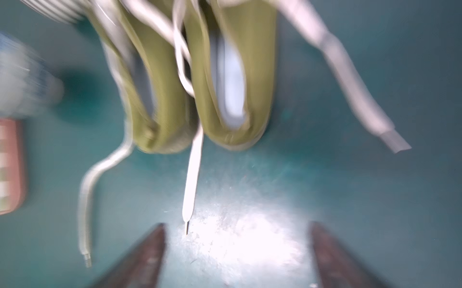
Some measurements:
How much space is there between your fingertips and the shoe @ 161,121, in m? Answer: 0.127 metres.
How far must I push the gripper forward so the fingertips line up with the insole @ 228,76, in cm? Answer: 12.9 centimetres.
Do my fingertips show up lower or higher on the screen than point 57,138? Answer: Lower.
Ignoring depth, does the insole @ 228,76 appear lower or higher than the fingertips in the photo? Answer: Higher.
